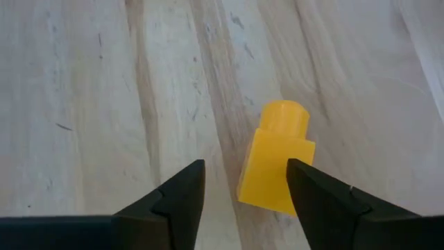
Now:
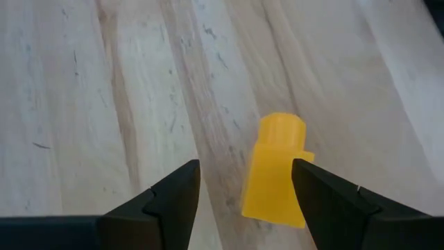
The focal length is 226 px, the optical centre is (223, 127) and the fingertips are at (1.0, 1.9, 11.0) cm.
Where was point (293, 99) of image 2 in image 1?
[319, 93]
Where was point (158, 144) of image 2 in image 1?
[180, 131]
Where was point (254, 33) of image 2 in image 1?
[283, 24]
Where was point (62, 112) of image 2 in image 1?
[86, 94]
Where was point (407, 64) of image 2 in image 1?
out of view
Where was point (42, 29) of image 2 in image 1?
[69, 11]
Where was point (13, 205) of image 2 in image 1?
[36, 184]
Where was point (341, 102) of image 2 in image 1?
[369, 98]
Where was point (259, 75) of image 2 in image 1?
[286, 67]
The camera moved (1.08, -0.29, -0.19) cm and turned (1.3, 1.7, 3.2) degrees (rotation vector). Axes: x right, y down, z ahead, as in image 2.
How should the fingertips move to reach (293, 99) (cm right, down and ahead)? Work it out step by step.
In image 1: (319, 93)
Lens distortion: small
Without the rotation = (319, 93) rotated by (-1.3, -1.7, -3.2) degrees = (309, 94)
Shift in x = 309 - 293 = 16 px
Pixels from centre = 309 - 223 = 86 px
Depth = (focal length * move right - pixels from centre * move ahead) / shift = (226 * 1.08 - 86 * (-0.19)) / 16 = (244.08 - (-16.34)) / 16 = 260.42 / 16 = 16.3 cm
Right of the camera = (x - centre x) * depth / focal length = (293 - 223) * 16.3 / 226 = 5.0 cm
Down from the camera = (y - centre y) * depth / focal length = (99 - 127) * 16.3 / 226 = -2.0 cm
Offset = (right, down, depth) - fingertips = (5.0, -2.0, 16.3) - (1.0, 1.9, 11.0) = (4.0, -3.9, 5.3) cm
If I closed now, would that point be between the fingertips? no
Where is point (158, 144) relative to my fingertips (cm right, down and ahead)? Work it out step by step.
In image 1: (180, 131)
Lens distortion: small
Without the rotation = (180, 131) rotated by (-1.3, -1.7, -3.2) degrees = (173, 139)
Shift in x = 173 - 158 = 15 px
Pixels from centre = 173 - 223 = -50 px
Depth = (focal length * move right - pixels from centre * move ahead) / shift = (226 * 1.08 - (-50) * (-0.19)) / 15 = (244.08 - 9.5) / 15 = 234.58 / 15 = 15.6 cm
Right of the camera = (x - centre x) * depth / focal length = (158 - 223) * 15.6 / 226 = -4.5 cm
Down from the camera = (y - centre y) * depth / focal length = (144 - 127) * 15.6 / 226 = 1.2 cm
Offset = (right, down, depth) - fingertips = (-4.5, 1.2, 15.6) - (1.0, 1.9, 11.0) = (-5.5, -0.7, 4.6) cm
If I closed now, would that point be between the fingertips? no
